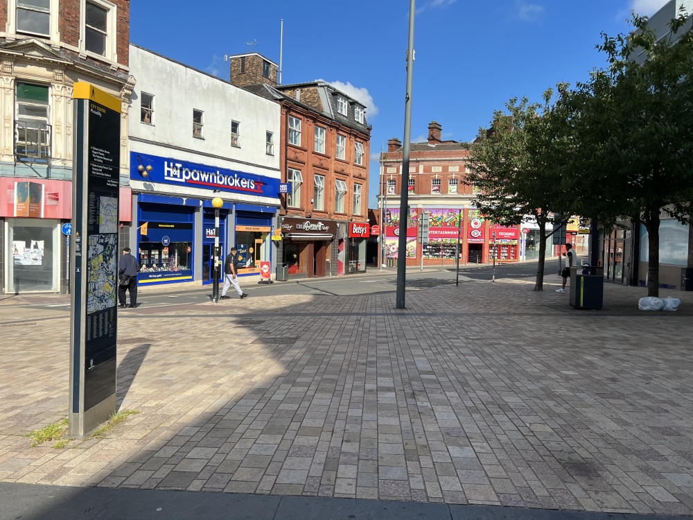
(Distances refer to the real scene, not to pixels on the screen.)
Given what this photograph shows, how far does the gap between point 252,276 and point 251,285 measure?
2.84 m

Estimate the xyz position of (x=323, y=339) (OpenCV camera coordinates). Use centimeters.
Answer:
(-43, 148, 976)

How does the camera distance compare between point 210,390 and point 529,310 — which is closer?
point 210,390

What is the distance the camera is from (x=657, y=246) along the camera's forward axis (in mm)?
14039

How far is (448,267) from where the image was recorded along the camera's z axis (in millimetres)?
48781

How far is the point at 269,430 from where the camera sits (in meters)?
4.87

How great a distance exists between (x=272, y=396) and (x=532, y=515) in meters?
3.29

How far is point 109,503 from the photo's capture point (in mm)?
3523

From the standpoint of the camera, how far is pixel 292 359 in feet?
26.2

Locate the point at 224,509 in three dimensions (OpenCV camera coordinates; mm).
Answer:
(-802, 1646, 3445)

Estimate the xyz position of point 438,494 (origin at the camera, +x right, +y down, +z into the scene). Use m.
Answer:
(0.65, 1.65, 3.69)

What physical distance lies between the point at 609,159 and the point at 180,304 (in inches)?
492

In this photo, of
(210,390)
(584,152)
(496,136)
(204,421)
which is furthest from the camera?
(496,136)

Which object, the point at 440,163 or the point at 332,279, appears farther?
the point at 440,163

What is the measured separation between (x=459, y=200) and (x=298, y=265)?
87.1ft

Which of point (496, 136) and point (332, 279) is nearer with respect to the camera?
point (496, 136)

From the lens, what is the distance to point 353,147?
37.4m

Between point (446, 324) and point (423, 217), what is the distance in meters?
14.6

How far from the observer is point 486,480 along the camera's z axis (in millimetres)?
3914

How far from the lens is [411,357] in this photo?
8.20m

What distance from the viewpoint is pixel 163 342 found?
925 centimetres

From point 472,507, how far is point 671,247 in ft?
73.1

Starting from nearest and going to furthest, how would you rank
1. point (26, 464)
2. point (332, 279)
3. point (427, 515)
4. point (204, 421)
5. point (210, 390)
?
1. point (427, 515)
2. point (26, 464)
3. point (204, 421)
4. point (210, 390)
5. point (332, 279)
